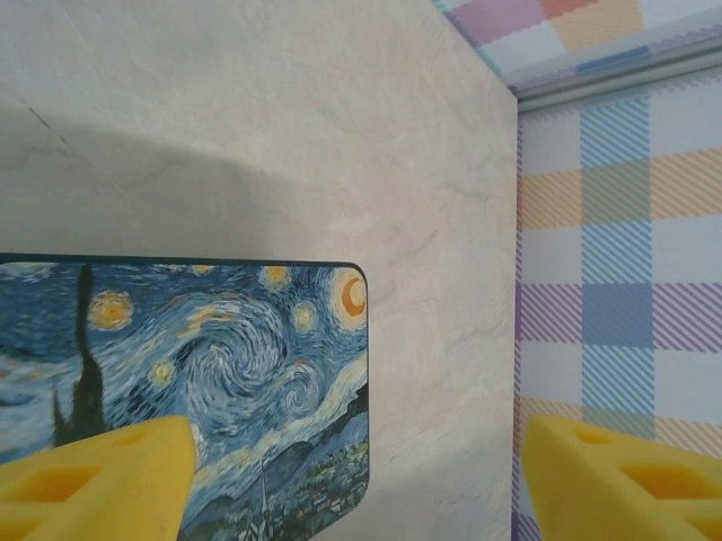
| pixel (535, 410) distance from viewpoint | 675 mm |
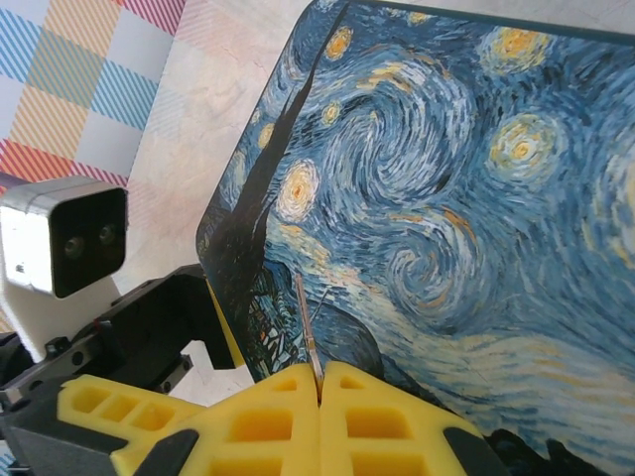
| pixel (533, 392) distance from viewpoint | 69 mm |
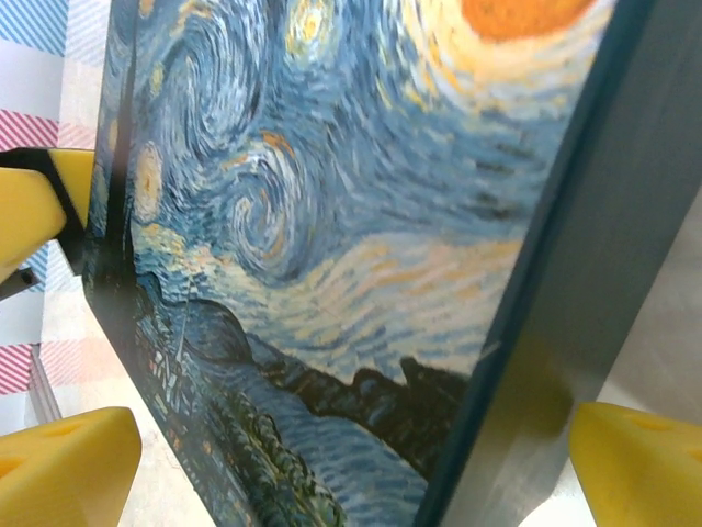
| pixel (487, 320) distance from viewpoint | 48 mm |
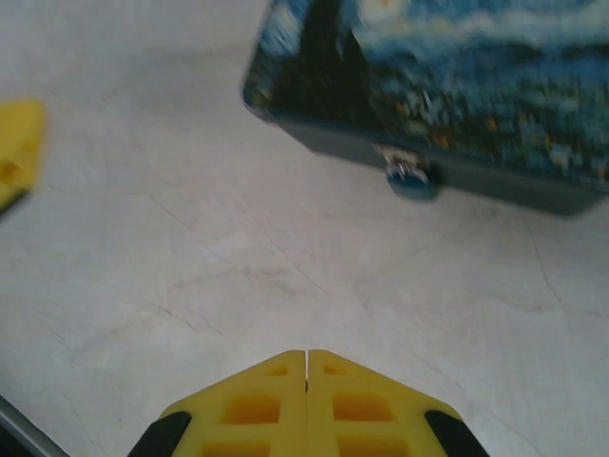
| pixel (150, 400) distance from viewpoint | 288 mm |
